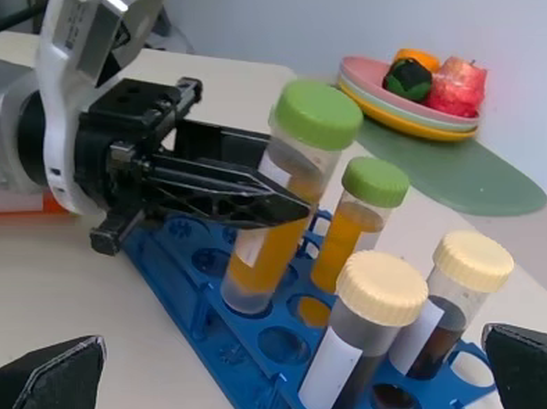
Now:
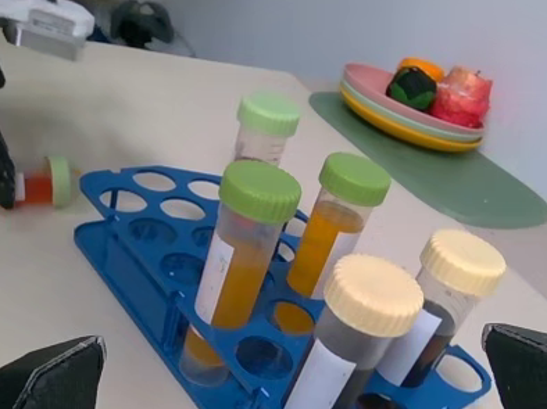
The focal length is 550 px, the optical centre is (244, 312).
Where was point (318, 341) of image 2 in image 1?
[330, 329]
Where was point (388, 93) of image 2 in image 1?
[384, 85]
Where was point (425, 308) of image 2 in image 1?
[435, 303]
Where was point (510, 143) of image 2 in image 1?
[505, 132]
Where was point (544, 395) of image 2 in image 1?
on the gripper
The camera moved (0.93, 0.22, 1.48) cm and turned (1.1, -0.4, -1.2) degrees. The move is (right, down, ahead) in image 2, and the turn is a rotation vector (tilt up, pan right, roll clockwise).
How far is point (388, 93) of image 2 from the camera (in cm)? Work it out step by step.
In image 1: (384, 85)
Lens distortion: small
With the camera's turn undone = (384, 85) rotated by (-1.1, 0.4, 1.2) degrees = (392, 100)
Disparity in y = 100 - 93 = 7 px, too small to triangulate
Depth ≈ 69.6 cm
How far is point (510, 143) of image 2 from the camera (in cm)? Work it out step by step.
In image 1: (505, 132)
Lens distortion: small
With the camera's turn undone = (505, 132) rotated by (-1.1, 0.4, 1.2) degrees = (512, 149)
Disparity in y = 149 - 143 = 6 px, too small to triangulate
Depth ≈ 71.2 cm
